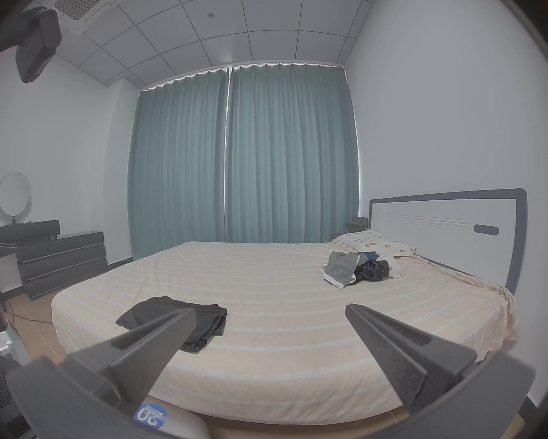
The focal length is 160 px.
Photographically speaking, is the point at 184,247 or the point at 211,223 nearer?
the point at 184,247

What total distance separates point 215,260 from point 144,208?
6.028ft

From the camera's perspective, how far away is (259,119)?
193.7 centimetres

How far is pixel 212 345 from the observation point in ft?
1.070

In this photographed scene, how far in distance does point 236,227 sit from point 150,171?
1.551m

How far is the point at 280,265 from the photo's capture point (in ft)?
3.207

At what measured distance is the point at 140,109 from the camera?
1.921 meters

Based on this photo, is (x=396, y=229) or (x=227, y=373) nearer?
(x=227, y=373)

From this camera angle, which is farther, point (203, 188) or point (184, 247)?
point (203, 188)

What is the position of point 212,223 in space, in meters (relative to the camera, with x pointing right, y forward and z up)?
(-0.780, 2.017, -0.053)

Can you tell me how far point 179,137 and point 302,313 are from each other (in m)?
2.506

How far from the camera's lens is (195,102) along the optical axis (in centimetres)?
192.2

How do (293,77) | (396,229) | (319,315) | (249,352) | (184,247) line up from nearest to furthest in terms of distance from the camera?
(249,352) < (319,315) < (396,229) < (184,247) < (293,77)

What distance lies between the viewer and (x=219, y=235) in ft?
6.638

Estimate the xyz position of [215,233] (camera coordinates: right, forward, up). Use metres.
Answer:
(-0.754, 2.023, -0.171)

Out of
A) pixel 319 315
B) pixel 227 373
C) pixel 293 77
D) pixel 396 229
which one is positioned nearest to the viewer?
pixel 227 373

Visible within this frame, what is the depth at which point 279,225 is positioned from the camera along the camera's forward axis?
2.009 meters

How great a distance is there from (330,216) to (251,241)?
1028mm

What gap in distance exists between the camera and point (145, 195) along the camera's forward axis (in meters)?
1.992

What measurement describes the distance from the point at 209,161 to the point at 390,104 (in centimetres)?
210.4

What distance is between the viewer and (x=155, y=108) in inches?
75.85

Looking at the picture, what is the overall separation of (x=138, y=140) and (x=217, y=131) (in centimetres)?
137.6

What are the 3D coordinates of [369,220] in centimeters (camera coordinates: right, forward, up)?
(105.6, 167.5, -0.6)
